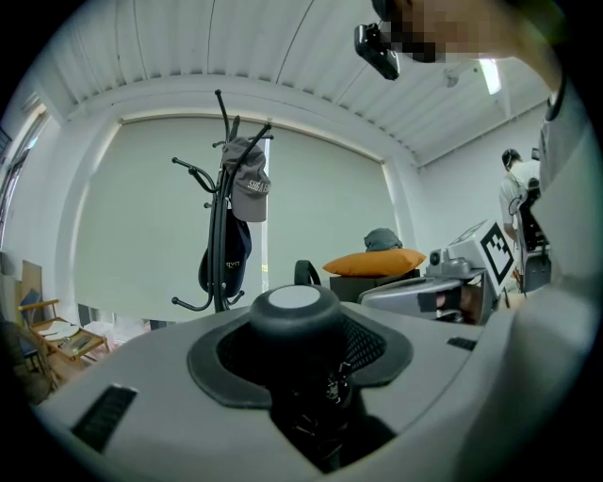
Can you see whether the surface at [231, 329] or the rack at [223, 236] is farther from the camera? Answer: The rack at [223, 236] sits farther back.
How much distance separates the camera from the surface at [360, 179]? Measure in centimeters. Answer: It's about 162.4 cm away.
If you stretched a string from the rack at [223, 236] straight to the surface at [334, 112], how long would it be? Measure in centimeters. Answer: Looks like 192.5 cm.
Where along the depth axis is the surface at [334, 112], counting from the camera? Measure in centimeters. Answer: 135.9 cm from the camera.
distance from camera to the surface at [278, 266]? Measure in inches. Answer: The camera is 40.8 in from the surface at [278, 266].
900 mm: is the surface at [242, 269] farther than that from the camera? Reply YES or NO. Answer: NO
